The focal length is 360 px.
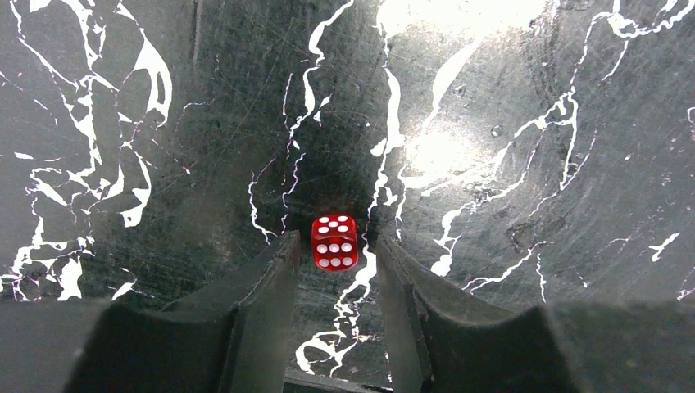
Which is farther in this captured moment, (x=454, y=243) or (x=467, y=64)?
(x=454, y=243)

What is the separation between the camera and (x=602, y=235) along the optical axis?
0.16 meters

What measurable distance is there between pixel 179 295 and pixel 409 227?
0.376 ft

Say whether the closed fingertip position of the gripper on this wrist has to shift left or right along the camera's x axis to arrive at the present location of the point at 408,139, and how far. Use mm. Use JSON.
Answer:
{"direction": "right", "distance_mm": 28}

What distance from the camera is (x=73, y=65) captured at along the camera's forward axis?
0.12 metres

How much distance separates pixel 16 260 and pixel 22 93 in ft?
0.27

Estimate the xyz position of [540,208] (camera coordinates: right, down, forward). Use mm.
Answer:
(85, 4, 151)

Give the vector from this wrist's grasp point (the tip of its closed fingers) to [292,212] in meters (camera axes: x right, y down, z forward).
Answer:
(-0.018, -0.012, 0.001)

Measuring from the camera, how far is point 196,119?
13.2 centimetres

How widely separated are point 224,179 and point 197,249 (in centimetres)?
3.8

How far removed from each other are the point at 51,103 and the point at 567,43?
0.19m

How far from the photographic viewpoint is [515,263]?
0.16 meters

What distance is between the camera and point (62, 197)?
0.15 metres

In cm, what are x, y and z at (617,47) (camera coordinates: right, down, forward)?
(9.6, -5.3, 12.1)

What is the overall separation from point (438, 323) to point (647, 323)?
0.097 feet

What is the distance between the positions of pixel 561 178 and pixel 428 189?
0.06 m

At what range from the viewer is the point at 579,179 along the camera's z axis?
0.475 ft

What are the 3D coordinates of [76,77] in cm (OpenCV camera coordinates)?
(-9.4, -4.4, 12.4)

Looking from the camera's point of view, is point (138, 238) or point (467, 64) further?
point (138, 238)

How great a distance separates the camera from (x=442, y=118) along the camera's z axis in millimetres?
132

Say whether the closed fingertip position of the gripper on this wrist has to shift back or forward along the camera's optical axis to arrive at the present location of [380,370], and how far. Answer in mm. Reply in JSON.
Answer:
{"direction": "forward", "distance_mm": 49}

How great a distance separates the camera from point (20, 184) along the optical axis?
14.3cm

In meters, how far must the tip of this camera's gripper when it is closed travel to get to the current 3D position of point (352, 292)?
0.04

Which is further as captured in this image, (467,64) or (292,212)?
(292,212)

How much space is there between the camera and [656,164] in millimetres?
142
